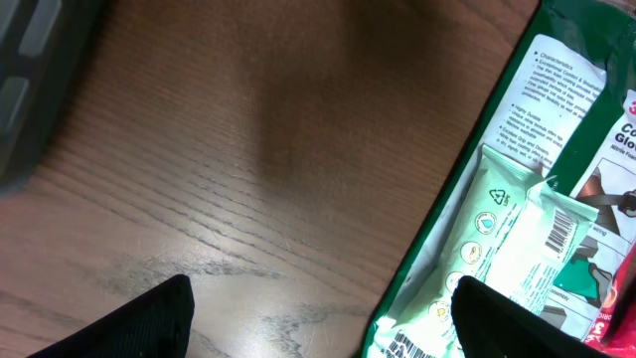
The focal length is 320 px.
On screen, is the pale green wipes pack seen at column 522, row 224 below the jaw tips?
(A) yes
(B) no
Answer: B
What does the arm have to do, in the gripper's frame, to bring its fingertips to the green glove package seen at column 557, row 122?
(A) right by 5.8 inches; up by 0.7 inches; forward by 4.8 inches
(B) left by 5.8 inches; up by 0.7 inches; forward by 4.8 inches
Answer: A
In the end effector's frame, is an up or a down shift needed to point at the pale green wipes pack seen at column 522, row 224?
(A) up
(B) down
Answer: B
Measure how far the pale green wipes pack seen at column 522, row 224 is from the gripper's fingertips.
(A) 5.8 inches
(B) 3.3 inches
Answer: A
